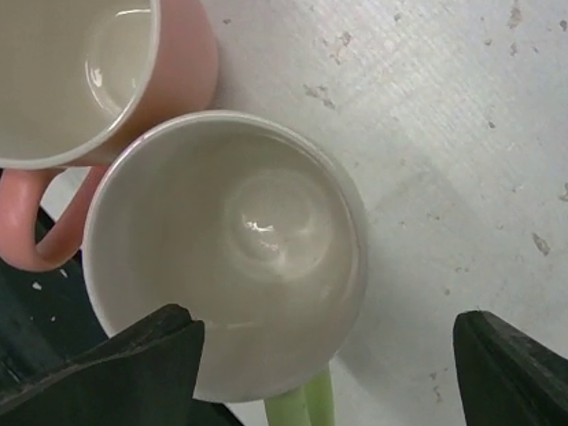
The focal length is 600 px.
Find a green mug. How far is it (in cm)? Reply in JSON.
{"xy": [225, 235], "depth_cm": 24.3}
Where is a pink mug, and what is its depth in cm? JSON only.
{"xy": [47, 51], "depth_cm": 22.4}
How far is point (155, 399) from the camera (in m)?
0.113
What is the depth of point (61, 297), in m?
0.274
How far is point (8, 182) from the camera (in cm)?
17.6
